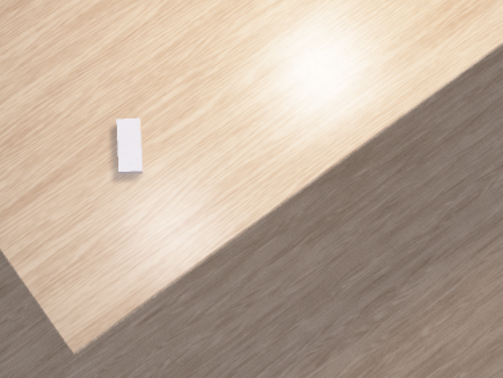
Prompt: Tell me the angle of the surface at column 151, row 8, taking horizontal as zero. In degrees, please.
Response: 0

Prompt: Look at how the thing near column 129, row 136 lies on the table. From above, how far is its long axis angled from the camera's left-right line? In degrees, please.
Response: 87

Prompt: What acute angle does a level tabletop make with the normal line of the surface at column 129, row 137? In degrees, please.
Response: 90

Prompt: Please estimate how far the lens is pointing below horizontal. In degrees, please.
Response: 80

